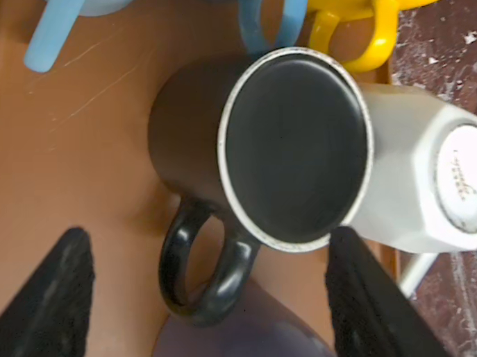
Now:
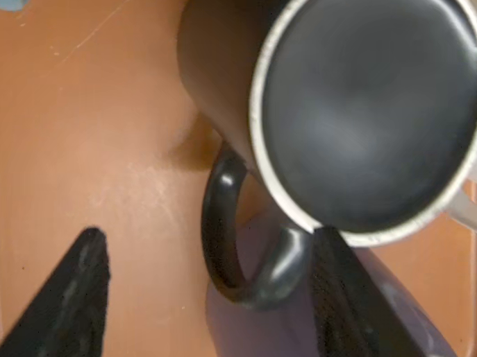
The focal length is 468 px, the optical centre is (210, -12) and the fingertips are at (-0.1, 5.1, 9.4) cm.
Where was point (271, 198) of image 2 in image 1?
[231, 213]
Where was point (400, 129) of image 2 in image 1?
[314, 169]
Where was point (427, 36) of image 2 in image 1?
[329, 102]
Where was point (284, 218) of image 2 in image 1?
[239, 229]
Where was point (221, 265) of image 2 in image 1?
[174, 293]
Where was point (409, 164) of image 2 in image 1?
[320, 195]
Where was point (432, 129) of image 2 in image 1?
[335, 170]
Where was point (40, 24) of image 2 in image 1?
[44, 93]
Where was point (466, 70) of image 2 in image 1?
[355, 127]
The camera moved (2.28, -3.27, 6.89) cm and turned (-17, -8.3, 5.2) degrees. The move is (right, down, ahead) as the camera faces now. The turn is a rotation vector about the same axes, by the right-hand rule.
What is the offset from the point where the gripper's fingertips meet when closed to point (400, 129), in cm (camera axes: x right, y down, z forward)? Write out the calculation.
In image 1: (314, 169)
Lens distortion: small
With the camera's turn undone = (314, 169) rotated by (17, 8.3, -5.2) degrees = (389, 14)
Disparity in y = 14 - 129 = -115 px
Pixels from centre = 14 - (-12) = 26 px
Depth = (focal length * move down - pixels from centre * move ahead) / disparity = (468 * (-3.27) - 26 * 6.89) / (-115) = (-1530.36 - 179.14) / (-115) = -1709.5 / (-115) = 14.9 cm
Right of the camera ~ 6.1 cm
Down from the camera ~ 4.2 cm
Offset = (right, down, depth) - fingertips = (6.1, 4.2, 14.9) - (-0.1, 5.1, 9.4) = (6.2, -0.9, 5.5) cm
Would the fingertips close on that exact spot? no
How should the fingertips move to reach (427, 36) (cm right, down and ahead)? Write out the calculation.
In image 1: (329, 102)
Lens distortion: small, but non-square pixels can throw off triangulation
Depth by eye ~ 13.9 cm
Right of the camera = (x - centre x) * depth / focal length = (427 - 210) * 13.9 / 468 = 6.4 cm
Down from the camera = (y - centre y) * depth / focal length = (36 - (-12)) * 13.9 / 468 = 1.4 cm
Offset = (right, down, depth) - fingertips = (6.4, 1.4, 13.9) - (-0.1, 5.1, 9.4) = (6.5, -3.7, 4.5) cm
Would the fingertips close on that exact spot? no
